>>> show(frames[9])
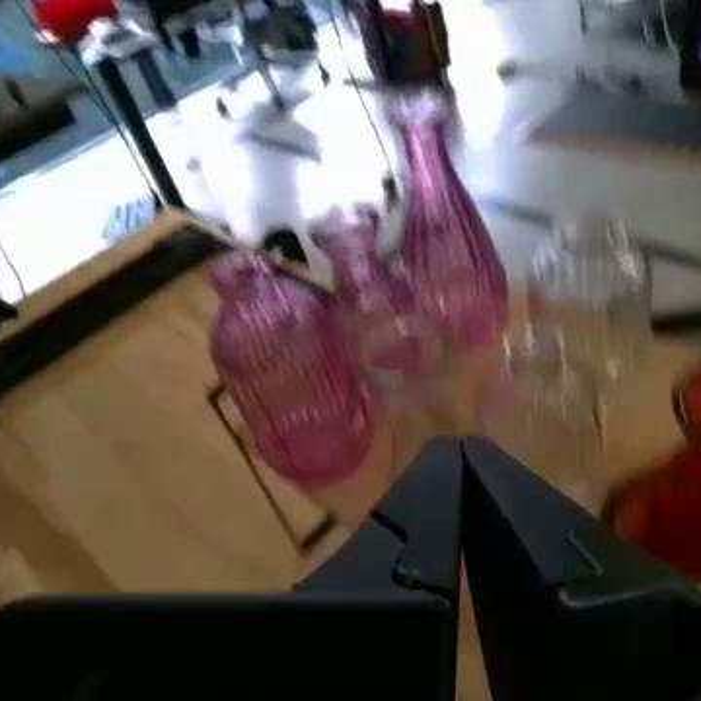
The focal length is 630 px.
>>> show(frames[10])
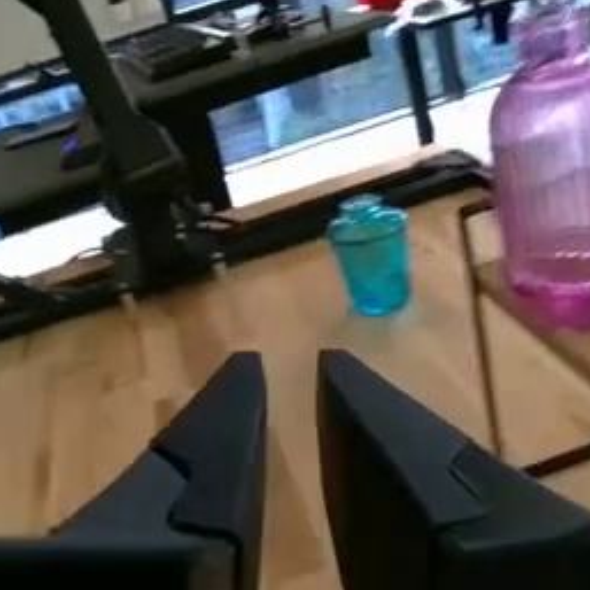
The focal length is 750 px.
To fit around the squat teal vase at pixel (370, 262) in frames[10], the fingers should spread 0.061m.
